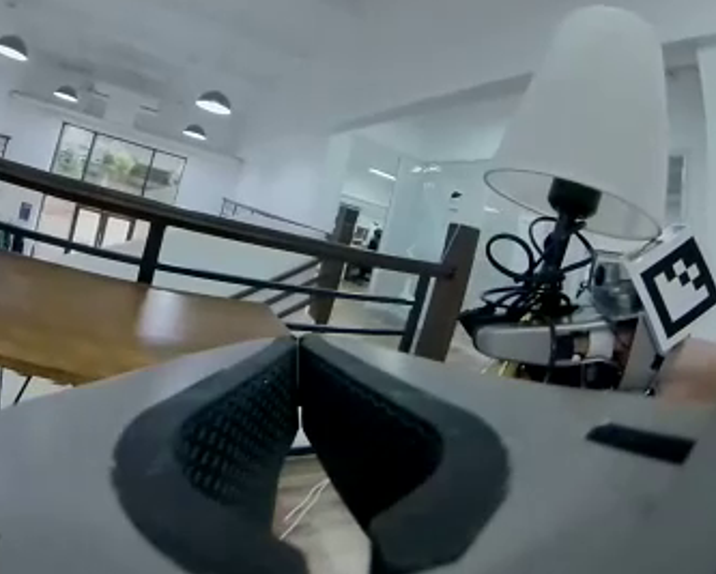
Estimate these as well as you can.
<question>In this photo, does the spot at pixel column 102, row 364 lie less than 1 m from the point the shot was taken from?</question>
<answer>Yes.</answer>
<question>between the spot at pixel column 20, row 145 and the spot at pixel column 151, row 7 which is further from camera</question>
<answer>spot at pixel column 20, row 145</answer>
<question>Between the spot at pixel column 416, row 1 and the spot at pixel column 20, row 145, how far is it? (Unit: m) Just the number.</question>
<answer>8.29</answer>
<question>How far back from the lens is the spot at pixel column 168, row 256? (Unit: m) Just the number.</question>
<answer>2.33</answer>
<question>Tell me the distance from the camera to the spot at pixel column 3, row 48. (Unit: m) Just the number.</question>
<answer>1.87</answer>
